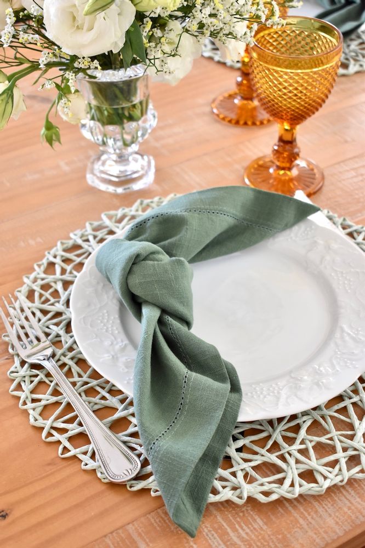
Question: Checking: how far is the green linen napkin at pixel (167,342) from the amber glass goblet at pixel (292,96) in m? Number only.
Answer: 0.31

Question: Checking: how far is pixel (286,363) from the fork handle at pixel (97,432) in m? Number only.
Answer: 0.17

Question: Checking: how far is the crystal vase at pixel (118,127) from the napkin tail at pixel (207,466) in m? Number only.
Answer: 0.40

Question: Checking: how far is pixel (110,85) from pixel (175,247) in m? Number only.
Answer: 0.19

